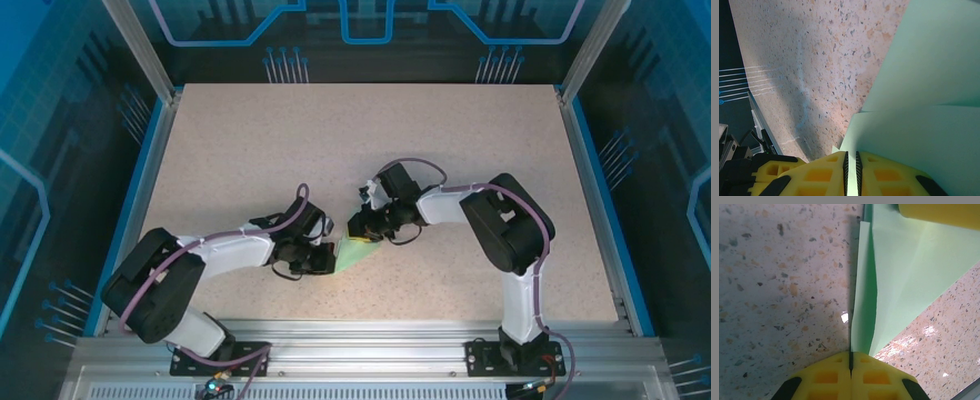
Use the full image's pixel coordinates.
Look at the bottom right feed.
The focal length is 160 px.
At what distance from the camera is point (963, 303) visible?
13.4cm

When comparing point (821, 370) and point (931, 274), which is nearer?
point (821, 370)

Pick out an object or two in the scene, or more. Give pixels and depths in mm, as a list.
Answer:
- paper (862,306): 88 mm

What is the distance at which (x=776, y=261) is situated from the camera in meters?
0.064

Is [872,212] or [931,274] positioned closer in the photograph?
[872,212]

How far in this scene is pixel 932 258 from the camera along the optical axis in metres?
0.100

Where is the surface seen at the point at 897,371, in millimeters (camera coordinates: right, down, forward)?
(20, 30, 67)

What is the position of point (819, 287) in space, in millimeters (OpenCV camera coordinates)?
(-14, -7, 75)

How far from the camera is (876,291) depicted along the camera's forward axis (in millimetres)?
88

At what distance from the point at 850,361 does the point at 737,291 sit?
0.187ft

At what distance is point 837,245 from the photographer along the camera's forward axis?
0.241 ft

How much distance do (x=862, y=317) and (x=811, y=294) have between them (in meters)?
0.032

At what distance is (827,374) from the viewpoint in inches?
2.75

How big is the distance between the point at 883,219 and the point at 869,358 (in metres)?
0.069

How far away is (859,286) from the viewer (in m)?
0.084

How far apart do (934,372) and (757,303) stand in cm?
15.4

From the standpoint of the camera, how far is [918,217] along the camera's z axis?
64 mm
